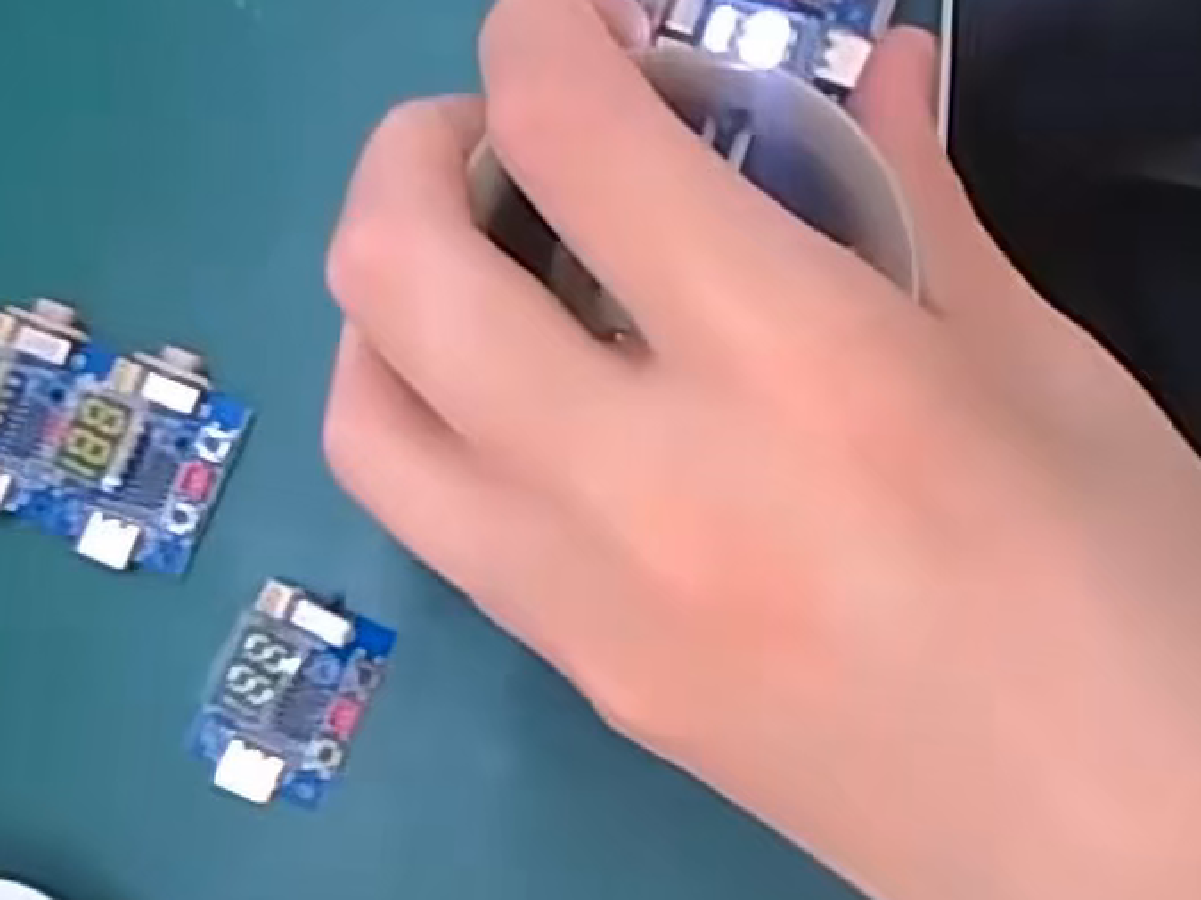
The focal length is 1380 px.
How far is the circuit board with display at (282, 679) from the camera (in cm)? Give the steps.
Edges: (335, 598), (244, 800)
Real span ≈ 3.3 cm
Apparent span = √((335 - 244)² + (800 - 598)²) = 222 px
Distance from the camera = focal length × real span / apparent span = 1380 × 3.3 / 222 = 20.5 cm
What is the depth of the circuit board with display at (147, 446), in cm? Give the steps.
Edges: (186, 351), (91, 561)
Real span ≈ 3.5 cm
Apparent span = √((186 - 91)² + (561 - 351)²) = 230 px
Distance from the camera = focal length × real span / apparent span = 1380 × 3.5 / 230 = 21.0 cm
